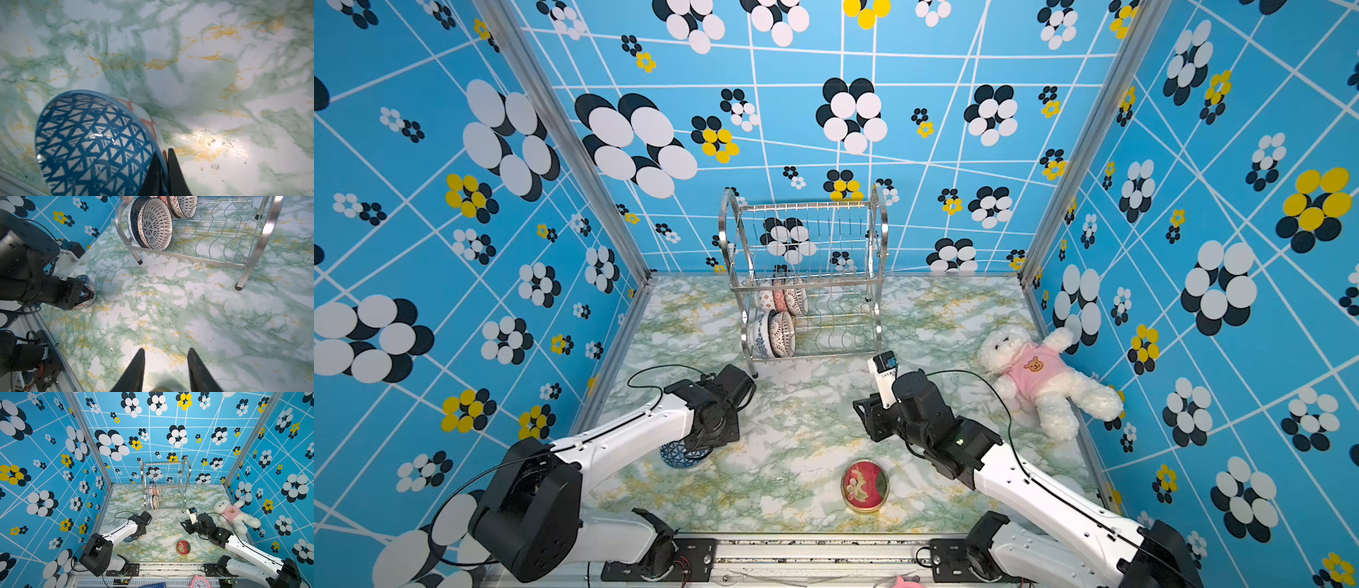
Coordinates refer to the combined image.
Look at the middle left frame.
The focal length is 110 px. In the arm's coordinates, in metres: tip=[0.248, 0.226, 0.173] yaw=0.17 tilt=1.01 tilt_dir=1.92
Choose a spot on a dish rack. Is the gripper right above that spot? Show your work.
Dish rack: at (263, 234)
Spot straight below the gripper: (184, 357)
Offset right in the picture ≈ 0.140 m
Offset up in the picture ≈ 0.144 m
Picture right, in the arm's axes = (cos(yaw), sin(yaw)) = (cos(0.17), sin(0.17)) = (0.986, 0.169)
Picture up, in the arm's axes = (-sin(yaw), cos(yaw)) = (-0.169, 0.986)
Move = offset right × picture right + offset up × picture up = 0.140 × (0.986, 0.169) + 0.144 × (-0.169, 0.986) = (0.114, 0.166) m
Target = tip + move = (0.248, 0.226) + (0.114, 0.166) = (0.362, 0.392) m
Length of the move = √(0.114² + 0.166²) = 0.201 m
Lined up (within 0.02 m)? 0.201 ≥ 0.02, so no
